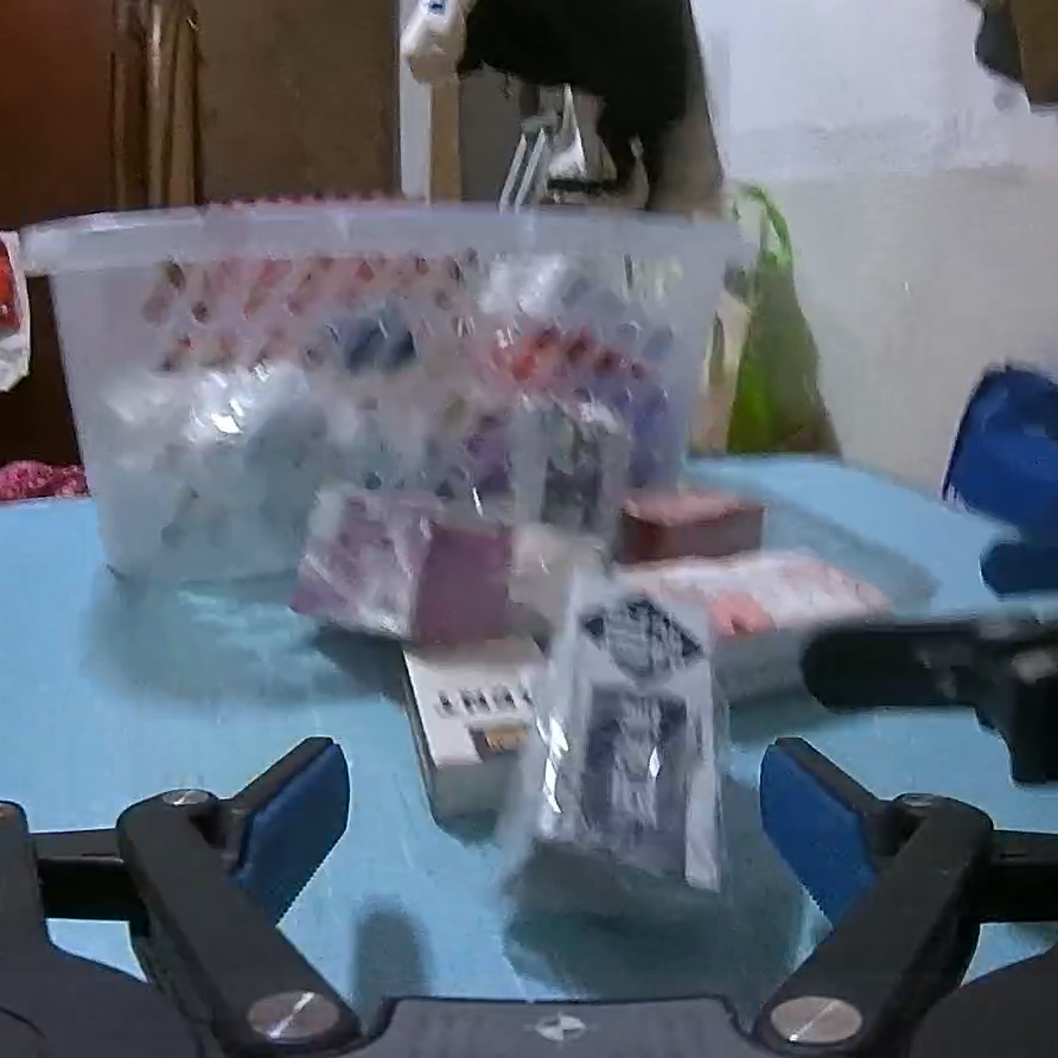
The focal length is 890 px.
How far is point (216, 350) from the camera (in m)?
0.27
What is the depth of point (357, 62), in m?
2.56
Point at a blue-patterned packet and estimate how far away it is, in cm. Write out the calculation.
Position in the image: (632, 756)
Edges: (528, 743), (723, 745)
Span in the image = sqrt((723 - 528)**2 + (745 - 743)**2) = 195 px
Physical span ~ 3.6 cm
Depth = focal length * physical span / span in the image = 890 * 3.6 / 195 = 16.4 cm
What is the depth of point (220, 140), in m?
2.48
